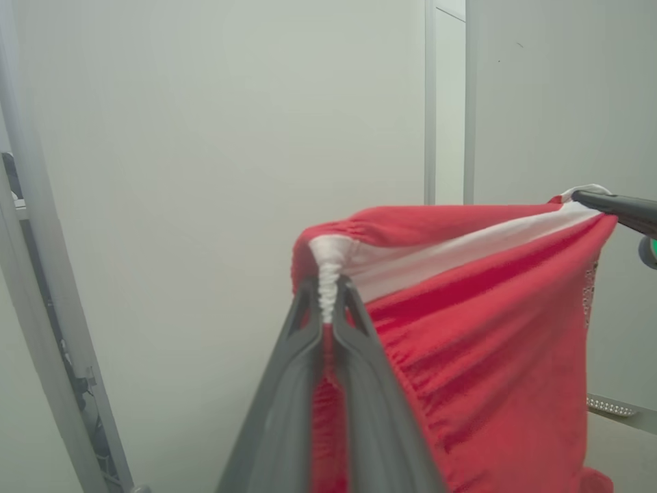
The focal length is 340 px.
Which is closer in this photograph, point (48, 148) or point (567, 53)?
point (48, 148)

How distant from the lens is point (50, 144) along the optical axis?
15.29 inches

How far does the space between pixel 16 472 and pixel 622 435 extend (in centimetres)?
86.4

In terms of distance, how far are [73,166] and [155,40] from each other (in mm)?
198

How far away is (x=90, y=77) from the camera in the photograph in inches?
16.15

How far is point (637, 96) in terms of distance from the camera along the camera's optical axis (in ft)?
2.138

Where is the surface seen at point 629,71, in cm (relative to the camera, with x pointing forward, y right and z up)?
(65.4, 60.5, 35.2)

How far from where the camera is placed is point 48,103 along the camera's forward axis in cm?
38.4

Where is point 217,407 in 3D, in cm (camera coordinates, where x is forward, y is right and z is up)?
(57.7, -19.5, -28.3)

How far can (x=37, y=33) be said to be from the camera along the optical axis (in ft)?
1.206

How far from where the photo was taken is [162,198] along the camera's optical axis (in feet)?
1.577

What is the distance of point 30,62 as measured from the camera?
1.201ft

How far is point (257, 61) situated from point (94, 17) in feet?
0.734

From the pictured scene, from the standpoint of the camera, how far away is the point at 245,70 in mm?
540

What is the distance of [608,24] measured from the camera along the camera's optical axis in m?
0.666

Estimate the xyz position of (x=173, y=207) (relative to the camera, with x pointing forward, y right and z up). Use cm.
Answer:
(49.0, -22.3, 5.7)

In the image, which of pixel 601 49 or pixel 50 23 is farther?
pixel 601 49

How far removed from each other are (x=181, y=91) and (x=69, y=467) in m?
0.541

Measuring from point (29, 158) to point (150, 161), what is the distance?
0.429ft

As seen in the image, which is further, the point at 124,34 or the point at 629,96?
the point at 629,96

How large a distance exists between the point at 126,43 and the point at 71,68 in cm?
7.5
